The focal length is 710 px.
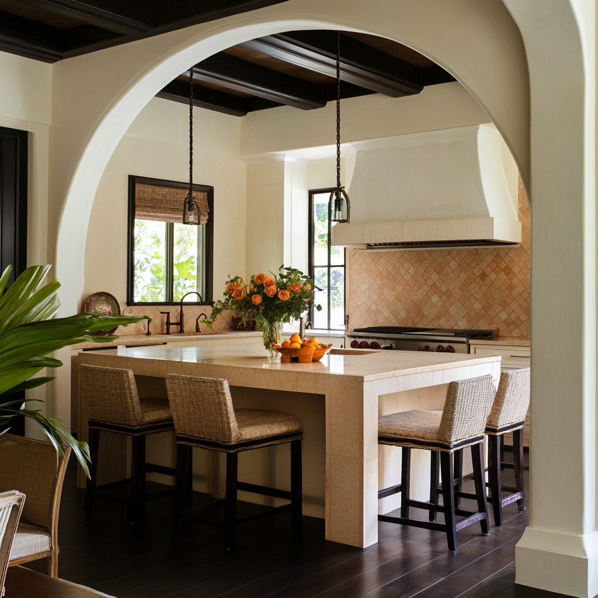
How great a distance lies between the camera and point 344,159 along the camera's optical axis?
7.74 m

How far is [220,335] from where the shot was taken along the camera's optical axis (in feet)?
23.0

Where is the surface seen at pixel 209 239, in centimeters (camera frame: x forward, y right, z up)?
(772, -97, 65)

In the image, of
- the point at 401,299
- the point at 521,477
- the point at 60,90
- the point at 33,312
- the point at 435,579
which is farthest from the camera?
the point at 401,299

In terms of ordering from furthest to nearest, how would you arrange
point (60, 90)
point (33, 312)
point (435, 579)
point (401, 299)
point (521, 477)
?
point (401, 299) → point (60, 90) → point (521, 477) → point (435, 579) → point (33, 312)

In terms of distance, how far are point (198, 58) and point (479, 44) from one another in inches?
84.9

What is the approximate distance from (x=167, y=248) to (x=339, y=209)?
3.19 metres

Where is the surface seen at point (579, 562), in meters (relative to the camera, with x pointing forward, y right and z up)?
(3.01, 1.18, -1.11)

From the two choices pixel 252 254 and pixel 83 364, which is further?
pixel 252 254

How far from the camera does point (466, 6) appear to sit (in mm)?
3439

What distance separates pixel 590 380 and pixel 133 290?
485 cm

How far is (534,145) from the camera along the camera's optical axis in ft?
10.5

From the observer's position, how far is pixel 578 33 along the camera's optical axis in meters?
3.02

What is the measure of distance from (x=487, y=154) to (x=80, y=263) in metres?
3.57

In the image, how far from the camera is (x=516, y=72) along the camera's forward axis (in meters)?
3.29

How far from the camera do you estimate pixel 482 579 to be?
10.4 ft

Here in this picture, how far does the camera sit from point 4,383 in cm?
176

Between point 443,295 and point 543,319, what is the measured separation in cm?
377

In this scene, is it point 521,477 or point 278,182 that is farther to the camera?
point 278,182

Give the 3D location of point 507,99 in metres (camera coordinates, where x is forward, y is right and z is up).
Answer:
(3.32, 0.97, 0.93)

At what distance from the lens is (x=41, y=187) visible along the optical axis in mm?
5559

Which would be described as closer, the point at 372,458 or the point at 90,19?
the point at 372,458

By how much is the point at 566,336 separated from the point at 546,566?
3.29ft
